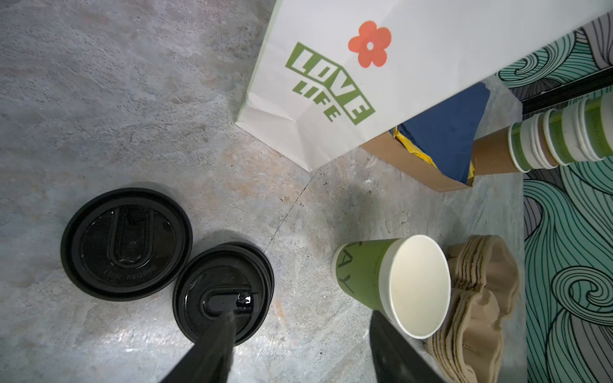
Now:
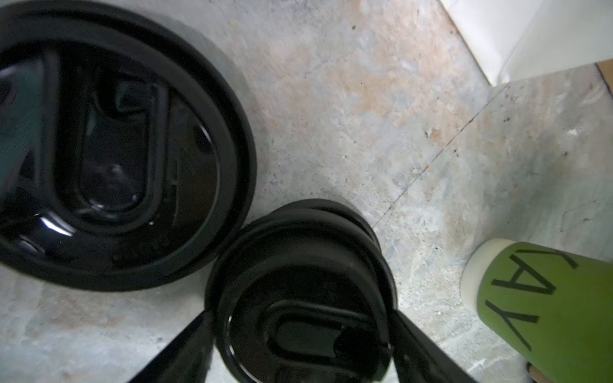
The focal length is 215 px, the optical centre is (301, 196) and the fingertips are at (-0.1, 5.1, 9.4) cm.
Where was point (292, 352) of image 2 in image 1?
[216, 311]
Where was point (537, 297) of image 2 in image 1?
[348, 265]
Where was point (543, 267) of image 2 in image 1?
[351, 250]
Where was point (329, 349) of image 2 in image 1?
[234, 305]
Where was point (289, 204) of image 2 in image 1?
[213, 247]
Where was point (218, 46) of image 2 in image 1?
[171, 187]
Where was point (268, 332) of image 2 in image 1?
[203, 304]
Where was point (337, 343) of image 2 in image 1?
[238, 301]
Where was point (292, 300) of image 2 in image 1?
[212, 283]
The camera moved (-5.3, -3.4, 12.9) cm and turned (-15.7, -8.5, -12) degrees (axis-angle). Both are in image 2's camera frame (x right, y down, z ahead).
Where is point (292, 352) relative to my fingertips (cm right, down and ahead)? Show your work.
Same point in image 1: (216, 311)
Lens distortion: small
Without the rotation = (216, 311) rotated by (15.7, 8.5, 12) degrees = (243, 226)
Disparity in y = 226 - 352 = -126 px
Pixels from centre = 226 - 196 = 30 px
Depth = (focal length * move down - pixels from centre * move ahead) / disparity = (215 * (-3.4) - 30 * 12.9) / (-126) = (-731 - 387) / (-126) = -1118 / (-126) = 8.9 cm
Right of the camera: about -0.4 cm
Down from the camera: about 6.0 cm
From the fingertips = (right, down, depth) - fingertips = (-0.4, 6.0, 8.9) - (-0.1, 5.1, 9.4) = (-0.3, 0.9, -0.5) cm
If I closed now, would that point be between the fingertips? yes
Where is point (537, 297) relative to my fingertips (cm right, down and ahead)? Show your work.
Same point in image 1: (348, 265)
Lens distortion: small
Without the rotation = (348, 265) rotated by (15.7, 8.5, 12) degrees = (370, 217)
Disparity in x = 370 - 537 = -167 px
Pixels from centre = 370 - 301 = 69 px
Depth = (focal length * move right - pixels from centre * move ahead) / disparity = (215 * (-5.3) - 69 * 12.9) / (-167) = (-1139.5 - 890.1) / (-167) = -2029.6 / (-167) = 12.2 cm
Right of the camera: about 13.5 cm
Down from the camera: about 5.3 cm
From the fingertips = (right, down, depth) - fingertips = (13.5, 5.3, 12.2) - (-0.1, 5.1, 9.4) = (13.6, 0.2, 2.8) cm
If I closed now, would that point be between the fingertips? no
